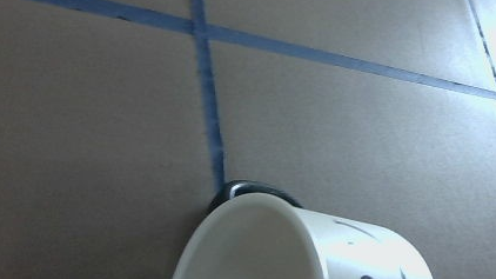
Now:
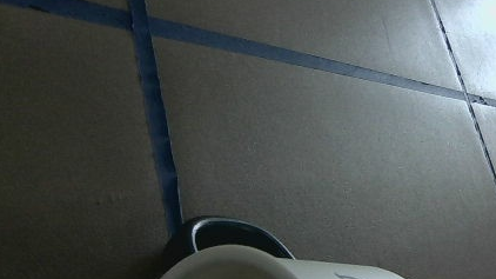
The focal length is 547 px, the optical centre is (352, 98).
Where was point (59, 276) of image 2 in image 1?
[134, 215]
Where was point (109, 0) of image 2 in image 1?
[176, 11]
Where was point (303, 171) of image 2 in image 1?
[332, 153]
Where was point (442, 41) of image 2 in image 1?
[479, 45]
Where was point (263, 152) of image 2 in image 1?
[297, 135]
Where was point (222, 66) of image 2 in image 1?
[265, 64]
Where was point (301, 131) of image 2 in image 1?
[331, 120]
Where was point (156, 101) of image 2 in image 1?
[210, 91]
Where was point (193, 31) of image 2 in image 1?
[242, 35]
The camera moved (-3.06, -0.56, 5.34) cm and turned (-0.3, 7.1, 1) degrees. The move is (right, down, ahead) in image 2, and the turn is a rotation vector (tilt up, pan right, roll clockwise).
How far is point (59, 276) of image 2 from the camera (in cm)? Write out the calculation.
Match in image 1: (134, 215)
Lens distortion: small
With the camera's turn undone = (134, 215) rotated by (0.3, -7.1, -1) degrees = (53, 224)
Disparity in y = 224 - 276 = -52 px
Pixels from centre = 224 - 98 = 126 px
Depth = (focal length * move down - pixels from centre * move ahead) / disparity = (547 * (-0.56) - 126 * 5.34) / (-52) = (-306.32 - 672.84) / (-52) = -979.16 / (-52) = 18.8 cm
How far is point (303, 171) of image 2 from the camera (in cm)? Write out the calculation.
Match in image 1: (332, 153)
Lens distortion: small
With the camera's turn undone = (332, 153) rotated by (0.3, -7.1, -1) degrees = (264, 152)
Disparity in x = 264 - 303 = -39 px
Pixels from centre = 264 - 352 = -88 px
Depth = (focal length * move right - pixels from centre * move ahead) / disparity = (547 * (-3.06) - (-88) * 5.34) / (-39) = (-1673.82 - (-469.92)) / (-39) = -1203.9 / (-39) = 30.9 cm
